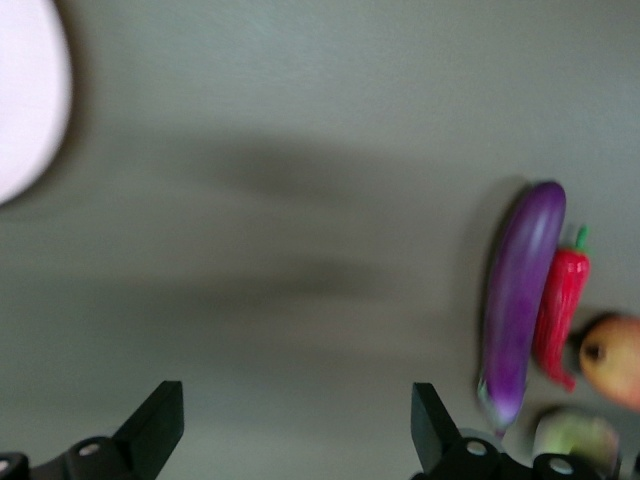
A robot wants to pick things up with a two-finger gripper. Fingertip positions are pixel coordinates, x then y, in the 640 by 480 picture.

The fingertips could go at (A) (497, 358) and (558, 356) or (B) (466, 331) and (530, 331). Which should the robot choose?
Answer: B

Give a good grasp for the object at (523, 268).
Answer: [[457, 344], [537, 336]]

